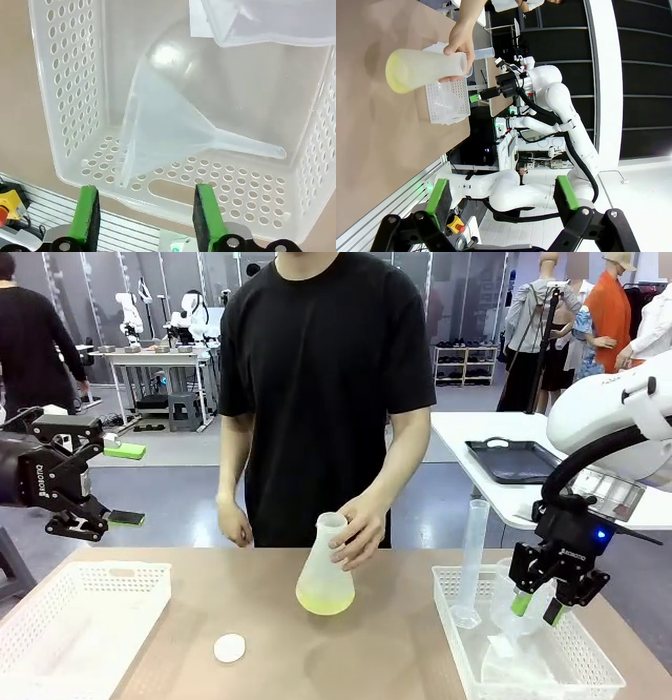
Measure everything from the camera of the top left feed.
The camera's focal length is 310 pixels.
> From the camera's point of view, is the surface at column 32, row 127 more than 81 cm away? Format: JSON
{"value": false}
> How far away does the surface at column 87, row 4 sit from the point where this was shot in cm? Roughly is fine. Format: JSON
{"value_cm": 23}
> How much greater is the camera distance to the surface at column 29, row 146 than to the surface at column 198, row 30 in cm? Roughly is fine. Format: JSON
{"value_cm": 14}
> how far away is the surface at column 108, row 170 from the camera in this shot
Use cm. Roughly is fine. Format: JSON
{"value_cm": 27}
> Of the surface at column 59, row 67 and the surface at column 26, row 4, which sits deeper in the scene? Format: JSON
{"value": "surface at column 26, row 4"}
